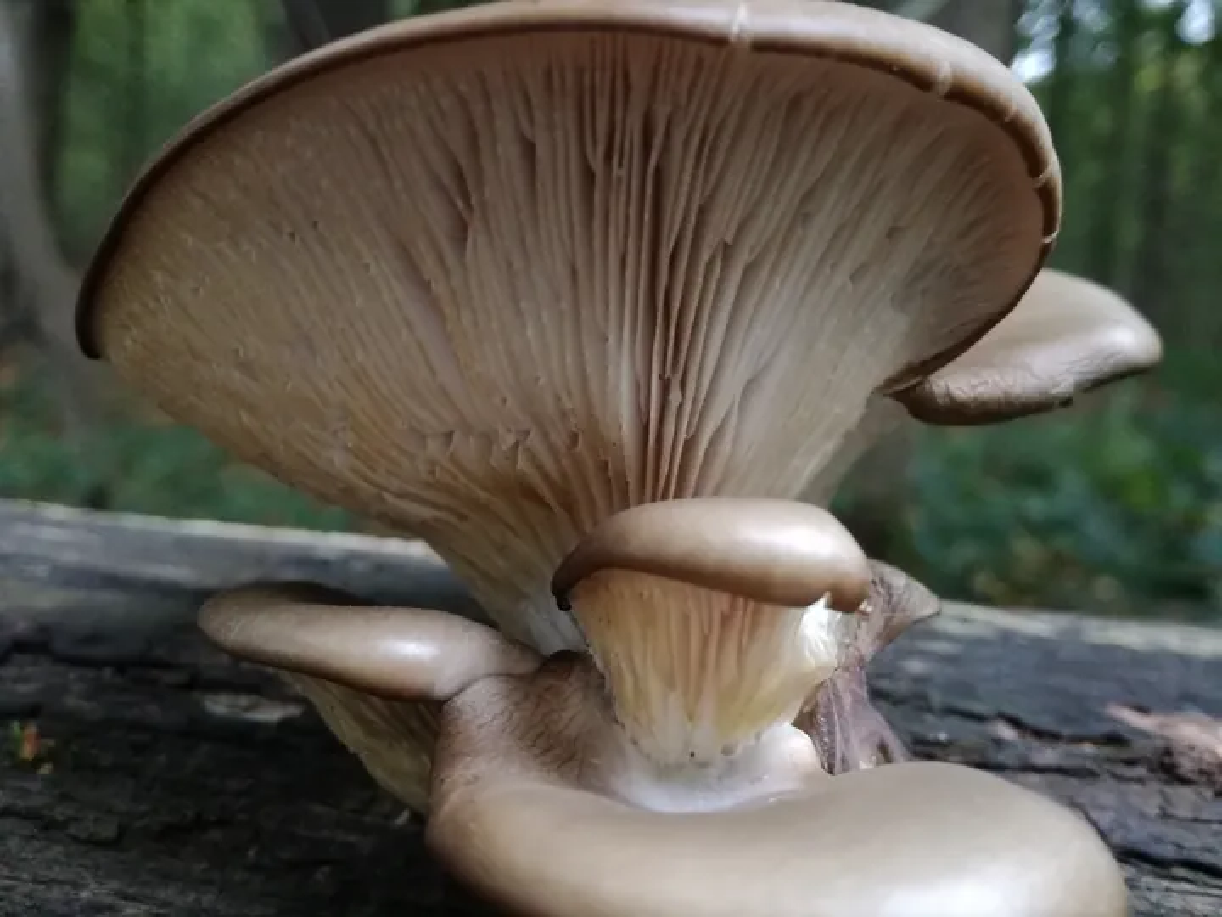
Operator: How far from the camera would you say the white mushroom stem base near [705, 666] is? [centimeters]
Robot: 21.0 cm
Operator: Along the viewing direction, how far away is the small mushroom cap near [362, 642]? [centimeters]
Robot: 21.5 cm
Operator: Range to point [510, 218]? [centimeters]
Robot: 21.3 cm
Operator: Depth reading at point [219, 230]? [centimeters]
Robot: 21.8 cm
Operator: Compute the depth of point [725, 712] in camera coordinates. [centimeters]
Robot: 21.3 cm
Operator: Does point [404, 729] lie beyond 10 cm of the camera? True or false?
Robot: True
